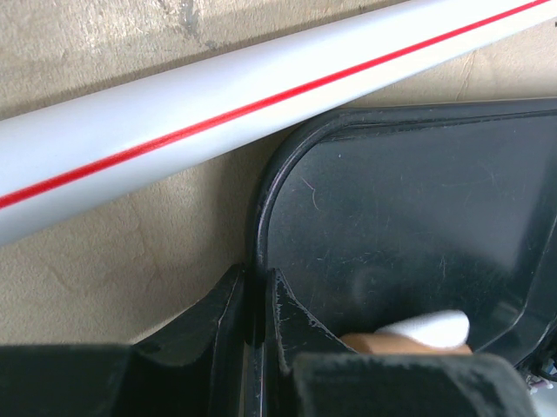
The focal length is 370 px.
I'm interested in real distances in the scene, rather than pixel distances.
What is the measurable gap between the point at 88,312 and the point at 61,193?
5.8 centimetres

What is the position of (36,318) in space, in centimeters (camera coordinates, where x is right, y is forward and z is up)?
(-7.4, 11.2, -3.4)

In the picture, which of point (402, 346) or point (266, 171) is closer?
point (266, 171)

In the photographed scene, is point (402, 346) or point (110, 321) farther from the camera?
point (402, 346)

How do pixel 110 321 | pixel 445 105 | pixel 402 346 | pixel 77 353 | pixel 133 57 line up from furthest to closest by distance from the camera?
pixel 402 346, pixel 445 105, pixel 110 321, pixel 133 57, pixel 77 353

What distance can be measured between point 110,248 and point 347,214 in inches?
3.98

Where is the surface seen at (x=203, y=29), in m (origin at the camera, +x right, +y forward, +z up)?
(-0.022, 0.110, 0.053)

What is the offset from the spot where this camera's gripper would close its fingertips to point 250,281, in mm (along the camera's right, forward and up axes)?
(-1, -21, 1)

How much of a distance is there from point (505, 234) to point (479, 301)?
0.055 meters

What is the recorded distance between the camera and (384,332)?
205 mm

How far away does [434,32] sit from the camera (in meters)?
0.126

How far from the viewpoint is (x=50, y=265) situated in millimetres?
109

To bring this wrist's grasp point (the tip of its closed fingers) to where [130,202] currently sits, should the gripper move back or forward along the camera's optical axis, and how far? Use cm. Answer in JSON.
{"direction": "back", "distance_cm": 3.2}

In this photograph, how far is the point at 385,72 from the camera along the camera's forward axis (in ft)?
0.392

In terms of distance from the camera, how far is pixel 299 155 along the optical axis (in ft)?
0.390

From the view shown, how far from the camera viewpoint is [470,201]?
22.7 centimetres

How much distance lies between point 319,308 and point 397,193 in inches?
2.70

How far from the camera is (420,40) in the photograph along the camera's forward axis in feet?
0.405

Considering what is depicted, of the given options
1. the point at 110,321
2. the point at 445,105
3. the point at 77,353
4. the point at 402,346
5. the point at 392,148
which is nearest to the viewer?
the point at 77,353

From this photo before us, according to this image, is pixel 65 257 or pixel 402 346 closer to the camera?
pixel 65 257

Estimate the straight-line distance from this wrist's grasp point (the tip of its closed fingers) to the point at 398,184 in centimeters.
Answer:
8.5

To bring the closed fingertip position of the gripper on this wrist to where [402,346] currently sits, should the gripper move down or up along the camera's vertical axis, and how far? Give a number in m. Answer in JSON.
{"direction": "down", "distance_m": 0.049}

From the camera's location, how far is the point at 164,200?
122 millimetres

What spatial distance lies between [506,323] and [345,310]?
212 millimetres

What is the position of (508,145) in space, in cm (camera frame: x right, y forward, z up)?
(14.1, 22.8, 3.9)

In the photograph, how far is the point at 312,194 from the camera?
0.156 metres

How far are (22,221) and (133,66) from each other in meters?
0.051
